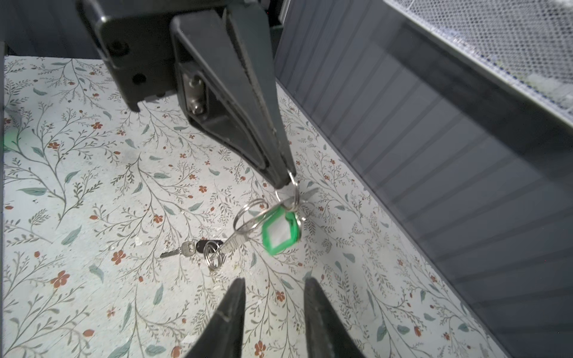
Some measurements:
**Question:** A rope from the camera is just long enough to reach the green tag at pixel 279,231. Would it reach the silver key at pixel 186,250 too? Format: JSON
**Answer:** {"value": "no"}

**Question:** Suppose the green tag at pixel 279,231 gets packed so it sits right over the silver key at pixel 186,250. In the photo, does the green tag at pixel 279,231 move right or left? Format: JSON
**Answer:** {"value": "left"}

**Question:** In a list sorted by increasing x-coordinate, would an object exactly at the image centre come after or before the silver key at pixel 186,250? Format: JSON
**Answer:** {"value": "after"}

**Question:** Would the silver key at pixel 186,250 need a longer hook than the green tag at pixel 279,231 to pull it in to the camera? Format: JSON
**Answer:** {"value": "yes"}

